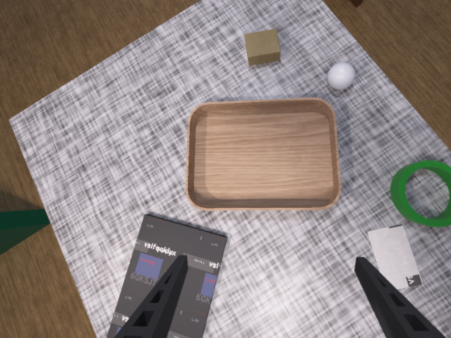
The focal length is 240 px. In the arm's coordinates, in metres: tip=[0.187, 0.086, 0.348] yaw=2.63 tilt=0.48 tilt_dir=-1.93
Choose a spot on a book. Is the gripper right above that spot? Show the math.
Book: at (156, 259)
Where the gripper would land: (271, 217)
Error right in the image ≈ -0.182 m
Error up in the image ≈ -0.066 m
Image right, in the arm's axes = (cos(yaw), sin(yaw)) = (cos(2.63), sin(2.63)) = (-0.872, 0.490)
Image up, in the arm's axes = (-sin(yaw), cos(yaw)) = (-0.490, -0.872)
Move = error right × image right + error up × image up = -0.182 × (-0.872, 0.490) + (-0.066) × (-0.490, -0.872) = (0.191, -0.032) m
New position = tip + move = (0.187, 0.086) + (0.191, -0.032) = (0.378, 0.054) m
Distance to move = √(0.191² + (-0.032)²) = 0.194 m
Lined up (within 0.02 m)? 0.194 ≥ 0.02, so no
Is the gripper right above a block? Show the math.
Block: at (262, 47)
Where the gripper would land: (271, 217)
Error right in the image ≈ -0.012 m
Error up in the image ≈ 0.286 m
Image right, in the arm's axes = (cos(yaw), sin(yaw)) = (cos(2.63), sin(2.63)) = (-0.872, 0.490)
Image up, in the arm's axes = (-sin(yaw), cos(yaw)) = (-0.490, -0.872)
Move = error right × image right + error up × image up = -0.012 × (-0.872, 0.490) + 0.286 × (-0.490, -0.872) = (-0.130, -0.255) m
New position = tip + move = (0.187, 0.086) + (-0.130, -0.255) = (0.057, -0.169) m
Distance to move = √((-0.130)² + (-0.255)²) = 0.286 m
Lined up (within 0.02 m)? 0.286 ≥ 0.02, so no
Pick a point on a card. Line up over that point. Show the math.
Card: at (395, 256)
Where the gripper would land: (271, 217)
Error right in the image ≈ 0.183 m
Error up in the image ≈ -0.053 m
Image right, in the arm's axes = (cos(yaw), sin(yaw)) = (cos(2.63), sin(2.63)) = (-0.872, 0.490)
Image up, in the arm's axes = (-sin(yaw), cos(yaw)) = (-0.490, -0.872)
Move = error right × image right + error up × image up = 0.183 × (-0.872, 0.490) + (-0.053) × (-0.490, -0.872) = (-0.134, 0.136) m
New position = tip + move = (0.187, 0.086) + (-0.134, 0.136) = (0.053, 0.222) m
Distance to move = √((-0.134)² + 0.136²) = 0.191 m
Lined up before moving (within 0.02 m)? 0.191 ≥ 0.02, so no
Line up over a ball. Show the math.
Ball: at (341, 75)
Where the gripper would land: (271, 217)
Error right in the image ≈ 0.110 m
Error up in the image ≈ 0.220 m
Image right, in the arm's axes = (cos(yaw), sin(yaw)) = (cos(2.63), sin(2.63)) = (-0.872, 0.490)
Image up, in the arm's axes = (-sin(yaw), cos(yaw)) = (-0.490, -0.872)
Move = error right × image right + error up × image up = 0.110 × (-0.872, 0.490) + 0.220 × (-0.490, -0.872) = (-0.204, -0.138) m
New position = tip + move = (0.187, 0.086) + (-0.204, -0.138) = (-0.017, -0.052) m
Distance to move = √((-0.204)² + (-0.138)²) = 0.246 m
Lined up before moving (within 0.02 m)? 0.246 ≥ 0.02, so no
